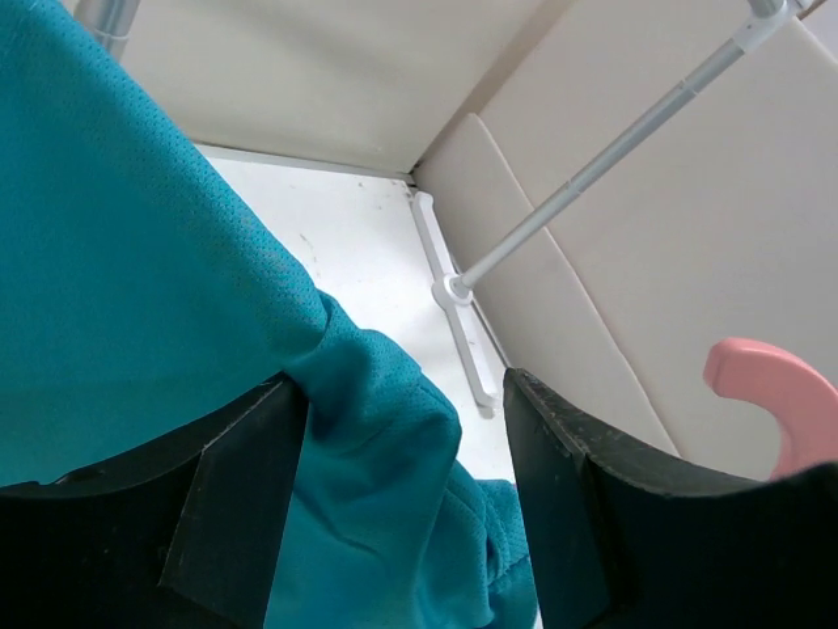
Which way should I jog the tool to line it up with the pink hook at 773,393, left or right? right
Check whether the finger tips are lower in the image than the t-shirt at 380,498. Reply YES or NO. NO
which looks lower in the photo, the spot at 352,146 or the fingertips the fingertips
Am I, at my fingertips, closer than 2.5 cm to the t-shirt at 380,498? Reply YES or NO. NO
